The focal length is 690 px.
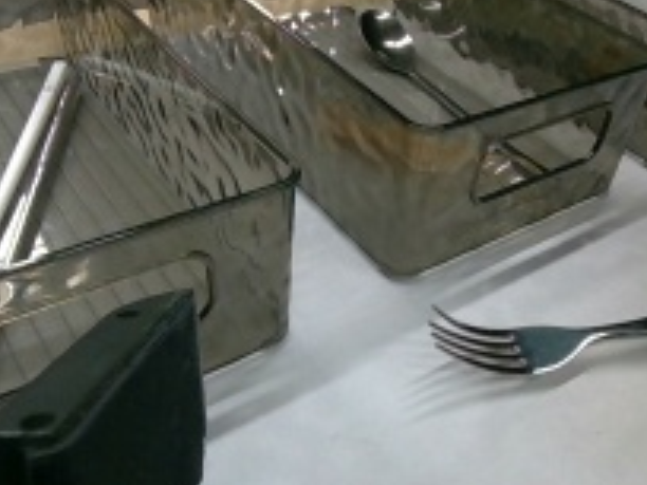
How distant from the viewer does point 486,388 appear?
0.831ft

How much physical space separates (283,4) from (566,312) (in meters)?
0.311

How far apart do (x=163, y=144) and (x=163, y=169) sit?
0.015 meters

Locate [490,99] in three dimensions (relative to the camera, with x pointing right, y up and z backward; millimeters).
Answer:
(103, 88, -421)

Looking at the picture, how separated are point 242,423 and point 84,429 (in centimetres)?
18.2

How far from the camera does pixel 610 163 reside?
33.5 cm

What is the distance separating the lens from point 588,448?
232 mm

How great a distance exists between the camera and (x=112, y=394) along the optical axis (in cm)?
6.8

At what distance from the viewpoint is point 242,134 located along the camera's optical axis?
24.9 cm

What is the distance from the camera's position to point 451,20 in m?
0.430

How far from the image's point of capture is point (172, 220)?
0.658 ft

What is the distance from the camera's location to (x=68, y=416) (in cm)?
6.2

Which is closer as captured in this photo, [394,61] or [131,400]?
[131,400]

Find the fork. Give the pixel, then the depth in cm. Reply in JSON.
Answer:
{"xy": [524, 343], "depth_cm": 26.1}

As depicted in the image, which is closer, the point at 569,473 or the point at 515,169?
the point at 569,473

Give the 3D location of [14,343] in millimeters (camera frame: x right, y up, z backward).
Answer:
(-110, -37, -259)

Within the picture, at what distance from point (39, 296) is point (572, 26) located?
0.940 feet

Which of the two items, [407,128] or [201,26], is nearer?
[407,128]
